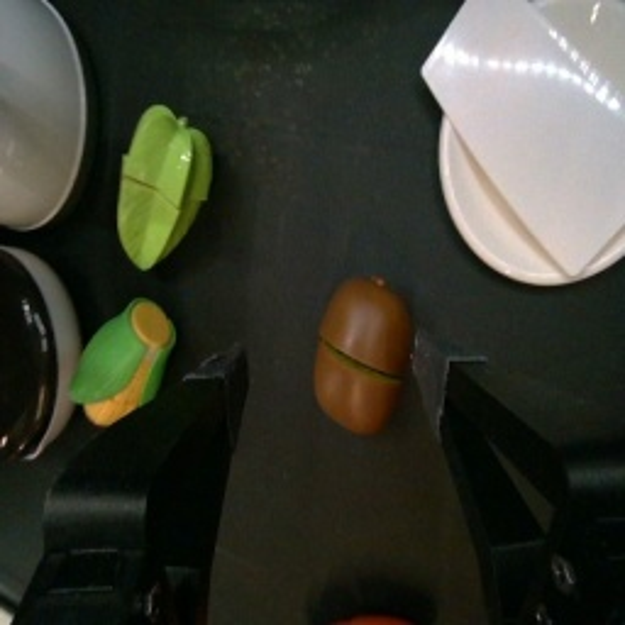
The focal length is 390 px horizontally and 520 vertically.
depth at pixel (601, 594) ... 6.3 centimetres
estimated depth of the small corn cob at (123, 357) ... 24.0 centimetres
